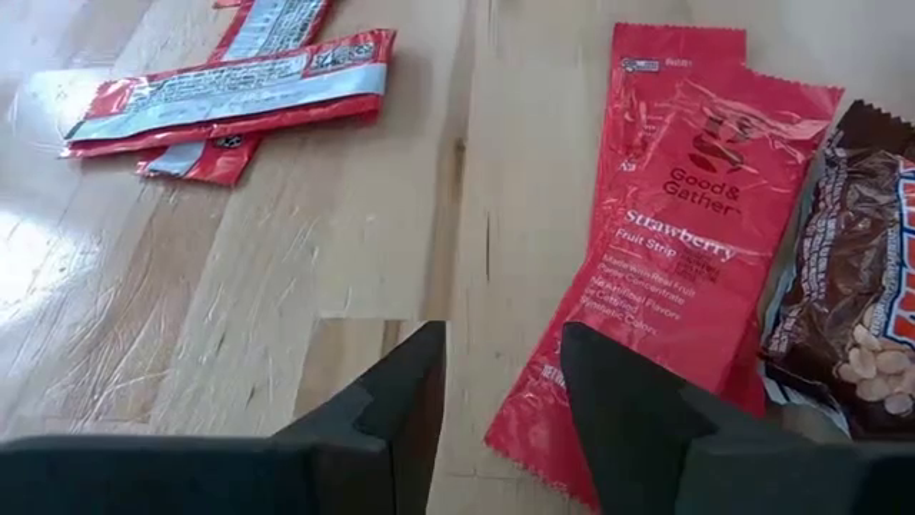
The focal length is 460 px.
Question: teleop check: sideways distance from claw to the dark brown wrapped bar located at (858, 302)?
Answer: Right: 8.5 cm.

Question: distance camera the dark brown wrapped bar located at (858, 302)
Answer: Around 11.0 cm.

